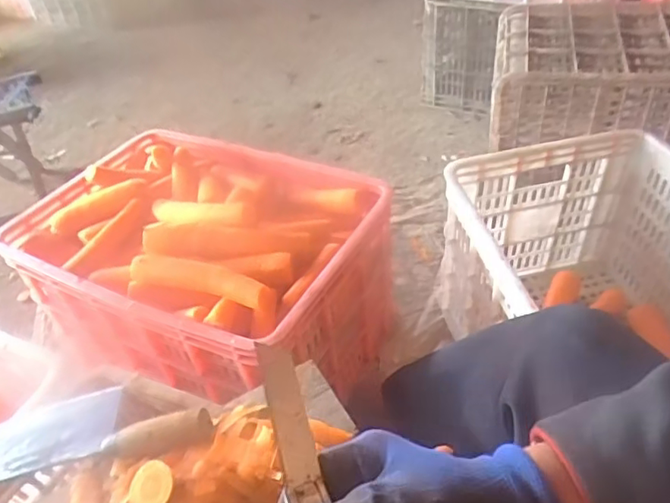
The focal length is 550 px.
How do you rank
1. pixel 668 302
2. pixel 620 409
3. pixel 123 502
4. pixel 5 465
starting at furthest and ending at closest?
1. pixel 668 302
2. pixel 5 465
3. pixel 123 502
4. pixel 620 409

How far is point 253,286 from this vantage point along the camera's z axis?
2.220ft

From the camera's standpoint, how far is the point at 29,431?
580 mm

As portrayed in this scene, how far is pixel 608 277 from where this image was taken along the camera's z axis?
39.47 inches

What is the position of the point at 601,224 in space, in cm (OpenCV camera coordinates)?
(48.0, -4.9, 97.8)

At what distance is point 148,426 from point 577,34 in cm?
100.9

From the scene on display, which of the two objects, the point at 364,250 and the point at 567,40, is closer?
the point at 364,250

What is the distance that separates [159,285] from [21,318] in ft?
1.913

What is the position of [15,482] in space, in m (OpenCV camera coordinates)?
(-0.310, 0.225, 0.554)

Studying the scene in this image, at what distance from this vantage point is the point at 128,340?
775 millimetres

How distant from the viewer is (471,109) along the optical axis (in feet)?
4.750

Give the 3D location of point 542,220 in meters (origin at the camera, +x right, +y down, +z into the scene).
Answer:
(0.361, -0.053, 0.948)

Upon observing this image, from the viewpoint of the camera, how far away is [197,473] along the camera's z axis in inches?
19.73

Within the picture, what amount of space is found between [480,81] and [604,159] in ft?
2.455

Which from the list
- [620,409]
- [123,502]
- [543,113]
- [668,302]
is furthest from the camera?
[543,113]

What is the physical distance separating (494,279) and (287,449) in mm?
486

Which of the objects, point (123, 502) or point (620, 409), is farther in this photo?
point (123, 502)

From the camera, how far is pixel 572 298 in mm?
988

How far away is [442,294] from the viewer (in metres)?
0.966

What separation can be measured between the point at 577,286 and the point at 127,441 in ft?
2.620

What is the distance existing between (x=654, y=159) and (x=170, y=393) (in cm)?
77.3

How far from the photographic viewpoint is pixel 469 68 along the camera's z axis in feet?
4.912

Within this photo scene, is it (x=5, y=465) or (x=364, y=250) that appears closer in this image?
(x=5, y=465)
